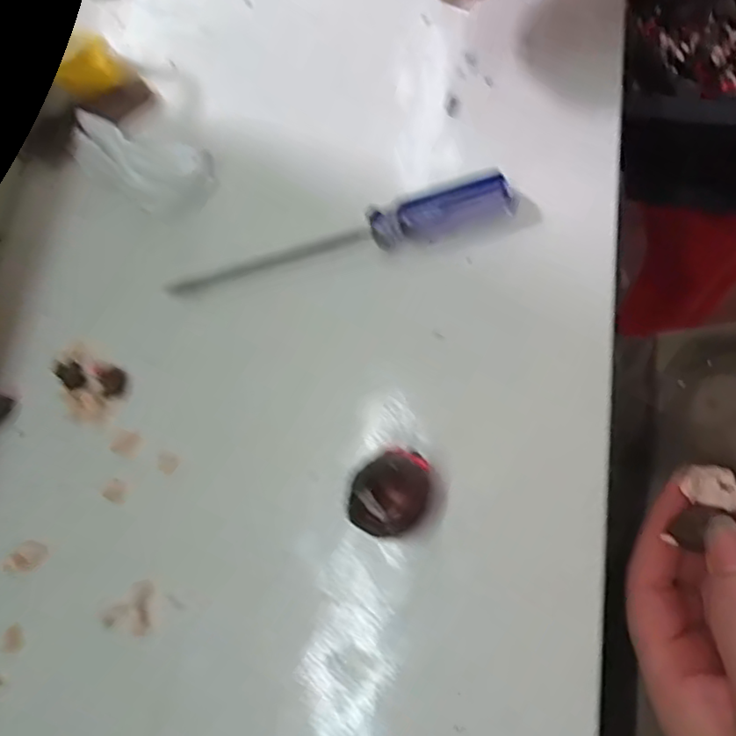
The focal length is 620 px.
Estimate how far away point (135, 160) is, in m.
0.232
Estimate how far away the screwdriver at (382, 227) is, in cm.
22.5
